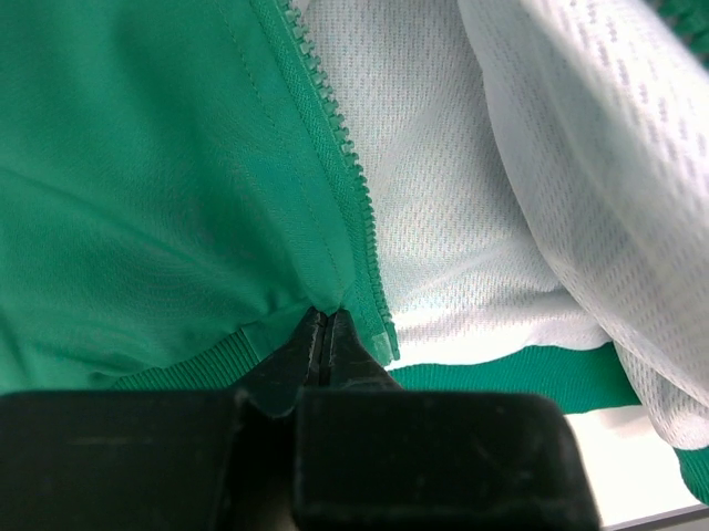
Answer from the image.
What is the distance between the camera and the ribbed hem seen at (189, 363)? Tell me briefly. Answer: 14.8 centimeters.
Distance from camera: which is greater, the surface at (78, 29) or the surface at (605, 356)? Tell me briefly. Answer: I think the surface at (605, 356).
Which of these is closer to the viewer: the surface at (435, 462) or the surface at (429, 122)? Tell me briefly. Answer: The surface at (435, 462), it seems.
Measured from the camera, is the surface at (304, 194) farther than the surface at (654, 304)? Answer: yep
